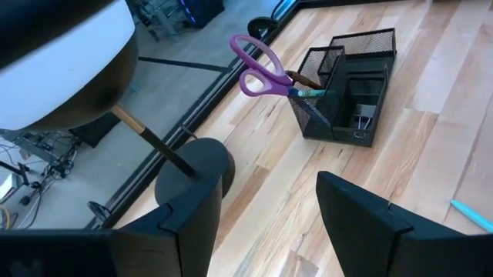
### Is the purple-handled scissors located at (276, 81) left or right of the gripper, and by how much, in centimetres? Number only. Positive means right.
+2.5

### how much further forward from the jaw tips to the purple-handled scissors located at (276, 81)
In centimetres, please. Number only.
23.6

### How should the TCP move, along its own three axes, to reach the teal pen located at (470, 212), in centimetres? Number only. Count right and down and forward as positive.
(+21.8, +10.1, +11.8)

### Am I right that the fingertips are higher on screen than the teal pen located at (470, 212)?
yes

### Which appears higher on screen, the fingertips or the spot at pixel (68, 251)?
the fingertips

